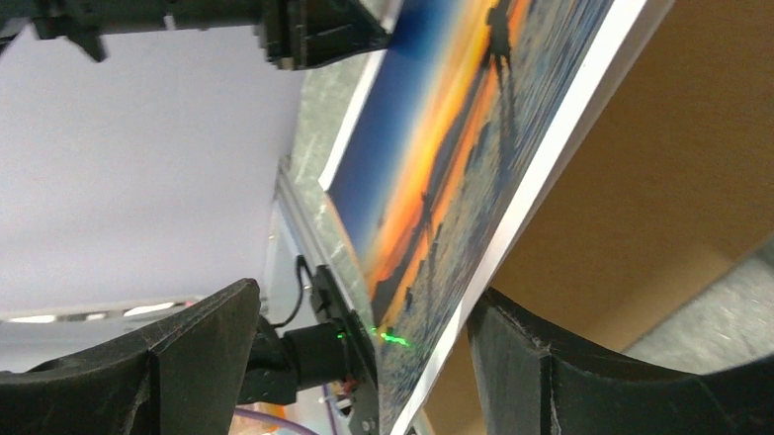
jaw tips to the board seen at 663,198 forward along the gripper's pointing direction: 1.6 in
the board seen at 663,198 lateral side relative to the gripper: Right
